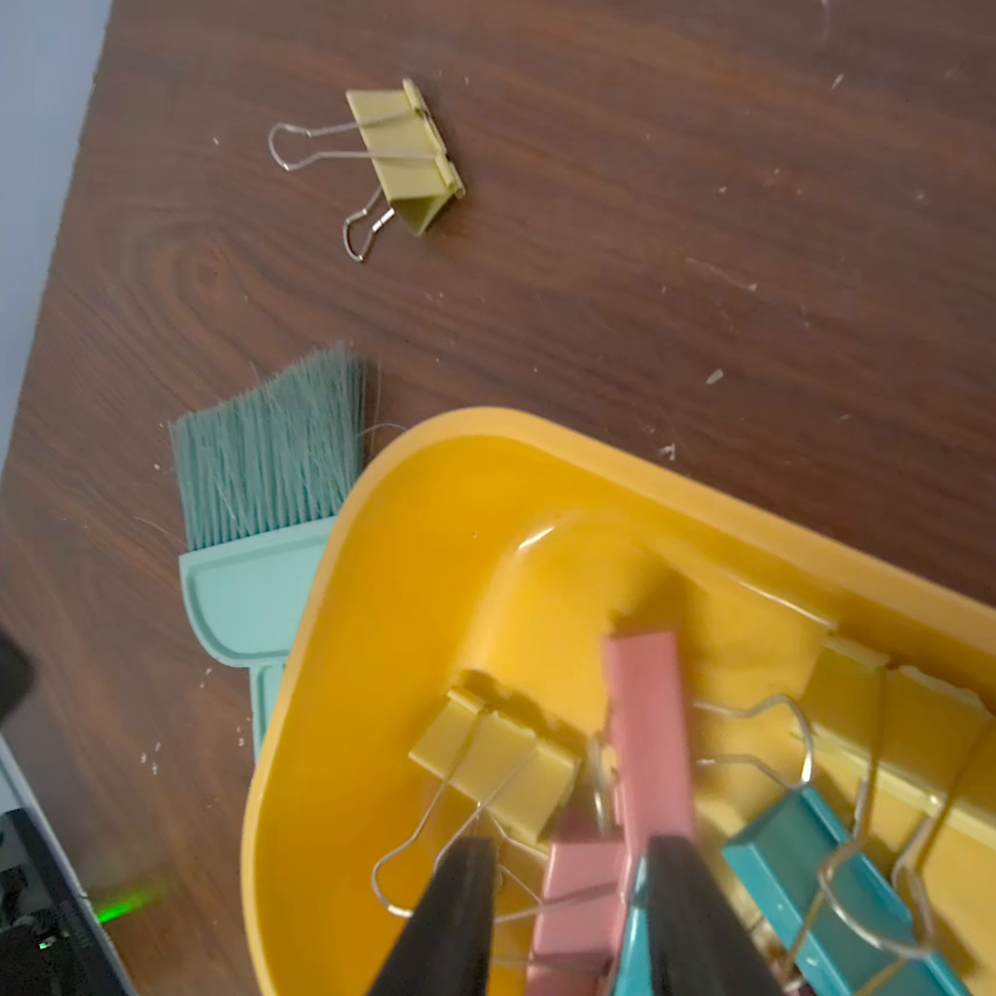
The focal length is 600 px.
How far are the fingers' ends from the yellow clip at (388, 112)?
~0.25 m
